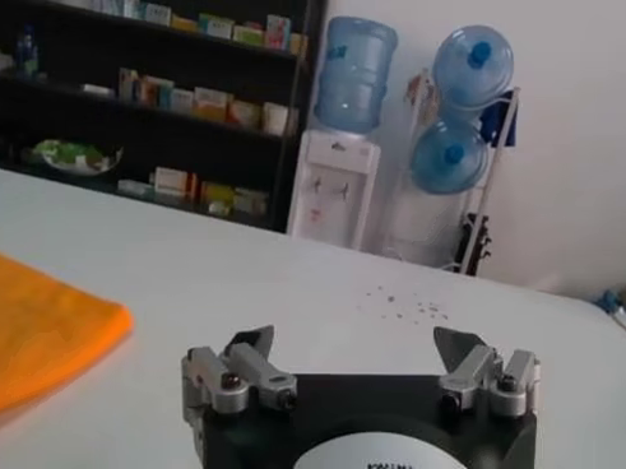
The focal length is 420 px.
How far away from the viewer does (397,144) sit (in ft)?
6.171

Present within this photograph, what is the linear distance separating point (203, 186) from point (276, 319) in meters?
1.627

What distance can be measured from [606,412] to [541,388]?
59mm

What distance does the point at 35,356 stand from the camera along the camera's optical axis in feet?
1.002

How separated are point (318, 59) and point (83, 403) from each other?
172.0 cm

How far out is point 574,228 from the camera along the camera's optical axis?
6.180 feet

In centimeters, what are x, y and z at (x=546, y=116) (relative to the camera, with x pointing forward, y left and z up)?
(175.5, -101.5, 51.2)

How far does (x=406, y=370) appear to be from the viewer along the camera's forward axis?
1.283 feet

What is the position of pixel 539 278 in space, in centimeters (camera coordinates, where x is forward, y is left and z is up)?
(197.9, -111.2, -21.6)

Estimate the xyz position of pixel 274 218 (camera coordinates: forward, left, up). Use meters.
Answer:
(1.843, 0.165, 0.069)

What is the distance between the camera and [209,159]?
6.527ft

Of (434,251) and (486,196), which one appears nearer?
(486,196)

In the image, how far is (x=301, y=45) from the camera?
161.3cm

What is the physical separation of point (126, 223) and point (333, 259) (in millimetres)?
304

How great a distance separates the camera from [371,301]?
51.7cm

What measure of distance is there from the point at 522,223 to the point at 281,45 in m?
1.340

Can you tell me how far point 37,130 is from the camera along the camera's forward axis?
208.5cm

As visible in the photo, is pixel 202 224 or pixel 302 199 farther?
pixel 302 199

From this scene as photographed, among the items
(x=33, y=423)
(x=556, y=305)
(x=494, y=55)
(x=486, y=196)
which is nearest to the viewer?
(x=33, y=423)

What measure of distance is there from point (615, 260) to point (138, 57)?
7.892 ft

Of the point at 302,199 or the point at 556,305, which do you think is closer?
the point at 556,305

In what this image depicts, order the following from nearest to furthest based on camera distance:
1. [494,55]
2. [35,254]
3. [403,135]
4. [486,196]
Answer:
[35,254], [494,55], [486,196], [403,135]

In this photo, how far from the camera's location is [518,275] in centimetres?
199.2
